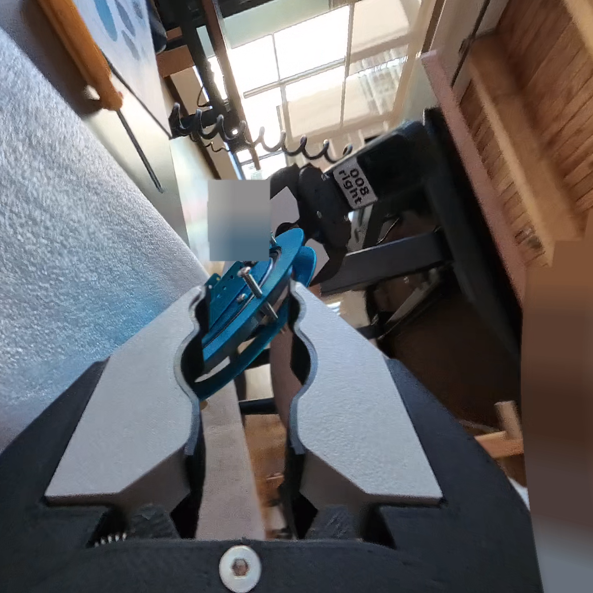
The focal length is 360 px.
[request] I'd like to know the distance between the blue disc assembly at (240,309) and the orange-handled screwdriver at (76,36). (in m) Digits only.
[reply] 0.198
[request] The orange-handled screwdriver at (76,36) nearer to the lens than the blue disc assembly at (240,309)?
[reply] no
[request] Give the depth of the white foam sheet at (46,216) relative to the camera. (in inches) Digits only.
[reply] 5.6
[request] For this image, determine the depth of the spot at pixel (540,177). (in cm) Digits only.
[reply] 393.6
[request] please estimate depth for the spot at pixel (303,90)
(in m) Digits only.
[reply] 4.626
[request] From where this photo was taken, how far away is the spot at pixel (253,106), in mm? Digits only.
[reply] 4568
